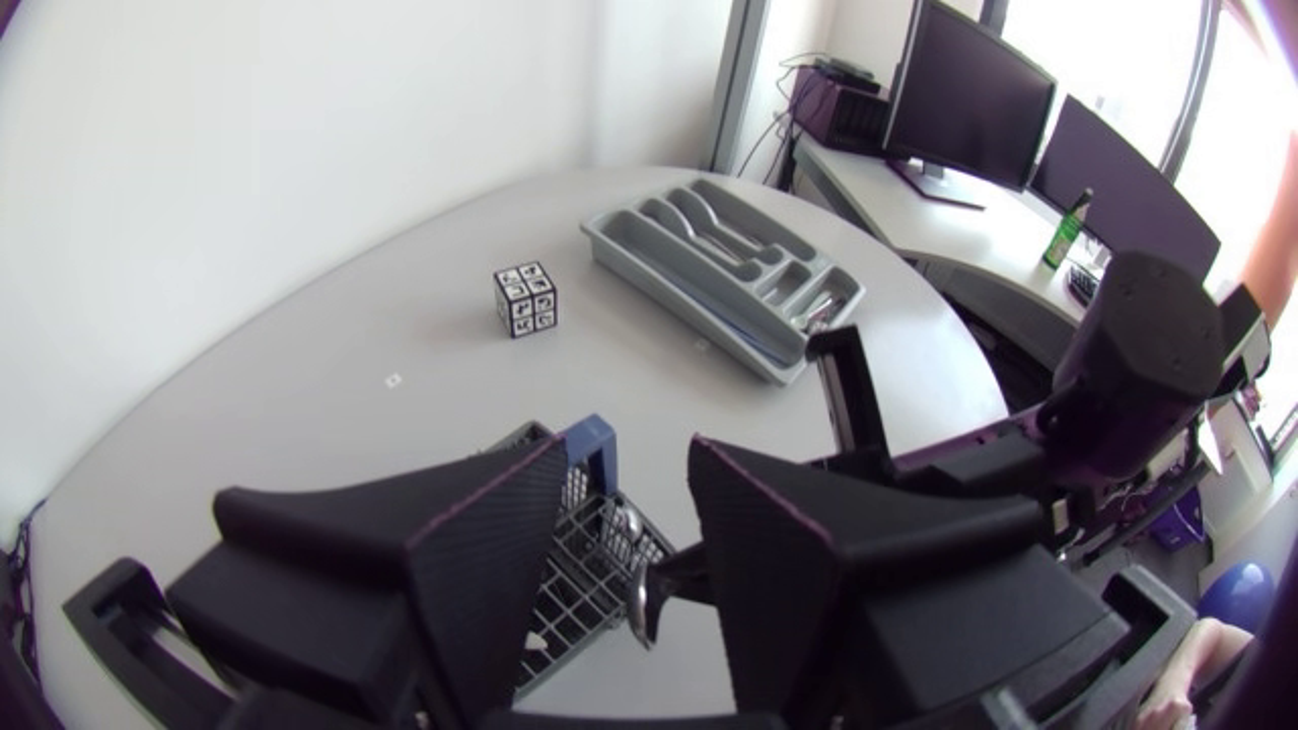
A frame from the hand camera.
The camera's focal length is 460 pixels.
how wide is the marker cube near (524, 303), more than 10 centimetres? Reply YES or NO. NO
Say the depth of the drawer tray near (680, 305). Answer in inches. 22.3
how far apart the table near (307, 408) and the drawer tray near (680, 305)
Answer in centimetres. 47.4
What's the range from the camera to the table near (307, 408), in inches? 17.2
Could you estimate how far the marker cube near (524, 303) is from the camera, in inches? 20.5
